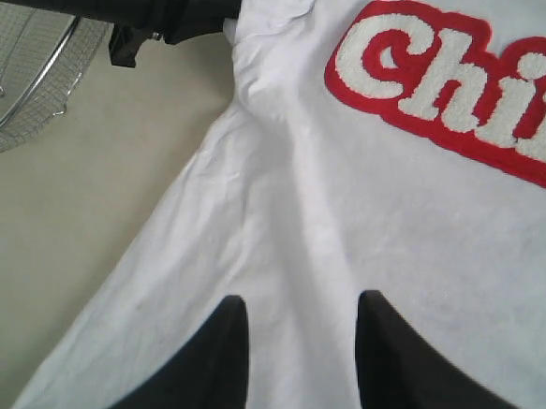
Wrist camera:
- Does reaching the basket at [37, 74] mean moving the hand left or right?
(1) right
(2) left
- 2
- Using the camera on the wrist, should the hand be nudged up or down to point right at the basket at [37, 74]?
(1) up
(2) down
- 1
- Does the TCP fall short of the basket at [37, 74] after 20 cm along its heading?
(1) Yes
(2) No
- 1
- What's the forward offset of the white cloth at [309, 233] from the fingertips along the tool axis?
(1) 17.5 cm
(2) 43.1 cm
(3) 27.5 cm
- 1
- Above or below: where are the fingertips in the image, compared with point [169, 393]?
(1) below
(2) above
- 2
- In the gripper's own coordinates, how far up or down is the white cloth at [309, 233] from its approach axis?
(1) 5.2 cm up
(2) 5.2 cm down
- 2
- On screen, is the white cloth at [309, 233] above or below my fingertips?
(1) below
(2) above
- 2
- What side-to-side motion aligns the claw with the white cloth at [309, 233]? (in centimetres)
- 0.9 cm right
